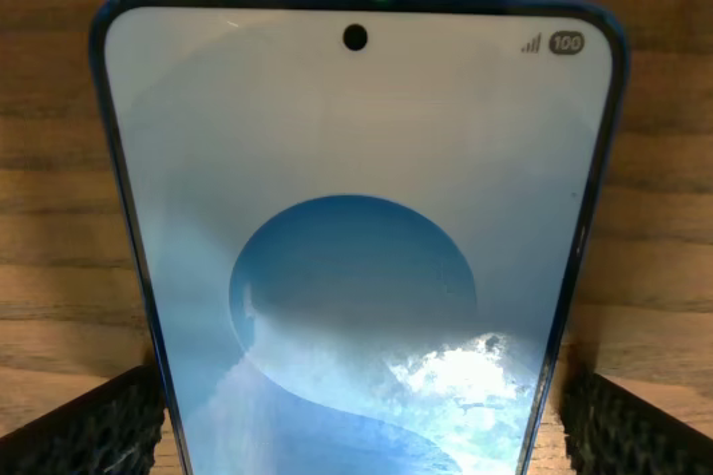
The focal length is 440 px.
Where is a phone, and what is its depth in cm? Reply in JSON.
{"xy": [359, 141], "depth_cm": 6.5}
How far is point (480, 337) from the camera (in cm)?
8.1
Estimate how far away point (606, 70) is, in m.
0.06
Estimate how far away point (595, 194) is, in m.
0.07
